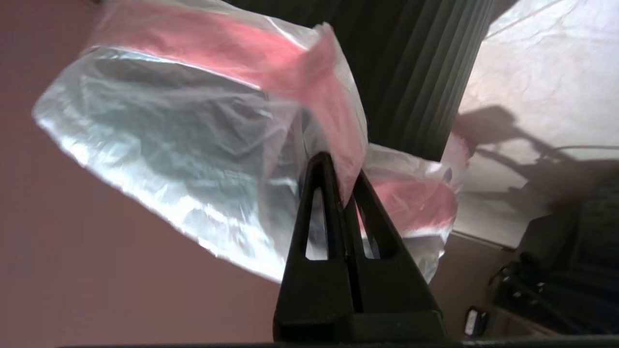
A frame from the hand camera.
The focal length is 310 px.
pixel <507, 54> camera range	34.7 cm.
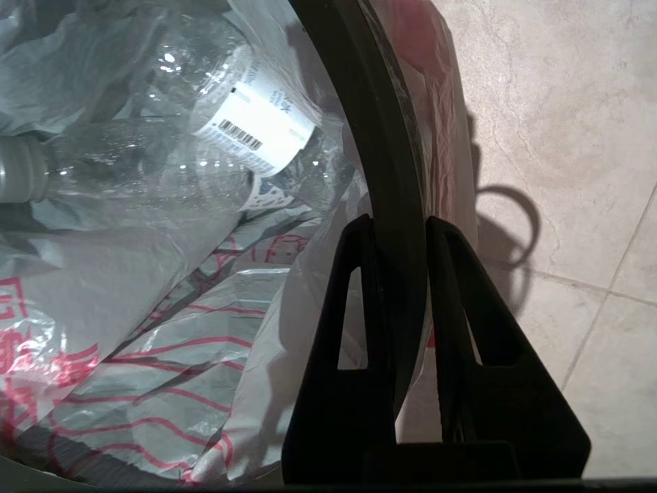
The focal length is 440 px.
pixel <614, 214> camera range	38.7 cm.
